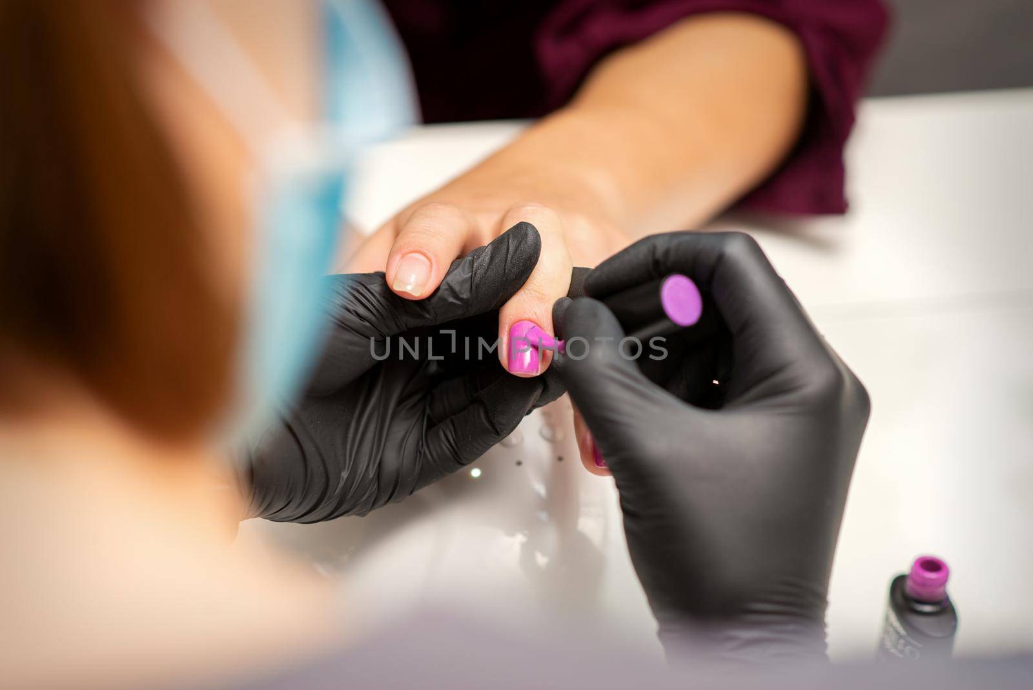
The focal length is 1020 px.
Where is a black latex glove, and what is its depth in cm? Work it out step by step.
Location: (723, 449)
Endpoints: (676, 236), (767, 657)
Size in the image = sqrt((767 - 676)**2 + (657 - 236)**2) = 431 px
Actual size ~ 14.8 cm
Depth = focal length * actual size / size in the image = 1020 * 14.8 / 431 = 35.0 cm
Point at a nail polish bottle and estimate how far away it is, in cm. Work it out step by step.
Location: (919, 615)
Endpoints: (911, 660), (930, 555)
Size in the image = sqrt((930 - 911)**2 + (660 - 555)**2) = 107 px
Actual size ~ 4.1 cm
Depth = focal length * actual size / size in the image = 1020 * 4.1 / 107 = 39.1 cm
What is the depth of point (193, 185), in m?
0.22
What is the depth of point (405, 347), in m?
0.46
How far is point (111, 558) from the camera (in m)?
0.25
